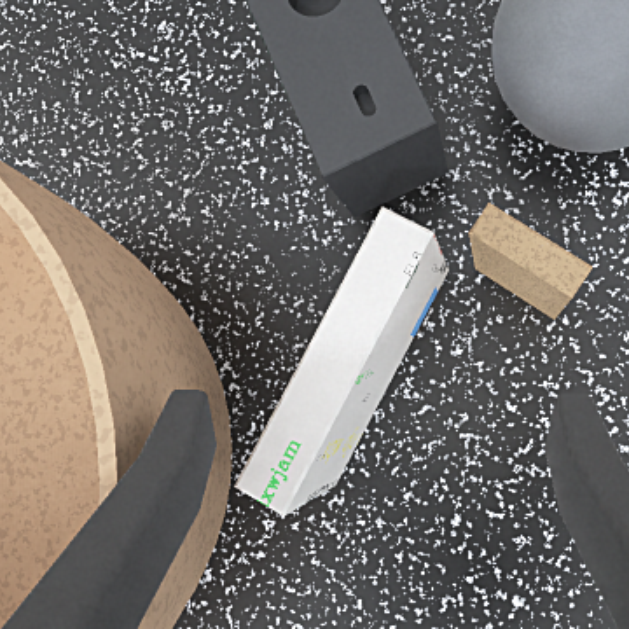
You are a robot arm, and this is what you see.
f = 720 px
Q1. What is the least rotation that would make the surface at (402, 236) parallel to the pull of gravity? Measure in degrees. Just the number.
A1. 90

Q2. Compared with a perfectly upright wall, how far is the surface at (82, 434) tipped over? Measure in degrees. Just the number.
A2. 90

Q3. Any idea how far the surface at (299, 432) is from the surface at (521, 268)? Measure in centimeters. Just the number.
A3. 6.4

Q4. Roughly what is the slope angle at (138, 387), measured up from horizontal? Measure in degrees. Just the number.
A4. 88

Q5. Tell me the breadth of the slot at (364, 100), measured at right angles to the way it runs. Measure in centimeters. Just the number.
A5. 0.4

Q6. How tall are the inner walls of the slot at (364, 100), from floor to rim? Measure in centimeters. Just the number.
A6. 0.5

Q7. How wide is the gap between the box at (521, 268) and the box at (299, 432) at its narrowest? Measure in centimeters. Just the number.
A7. 0.8

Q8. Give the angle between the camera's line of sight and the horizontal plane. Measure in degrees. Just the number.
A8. 74

